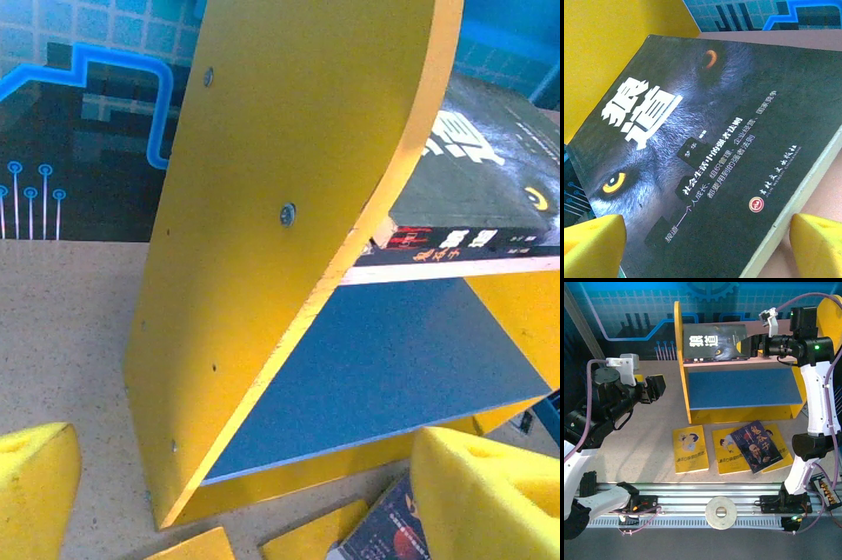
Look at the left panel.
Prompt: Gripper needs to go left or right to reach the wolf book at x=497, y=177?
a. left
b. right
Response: b

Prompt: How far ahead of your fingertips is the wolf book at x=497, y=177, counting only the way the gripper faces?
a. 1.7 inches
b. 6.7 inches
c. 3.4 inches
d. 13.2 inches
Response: b

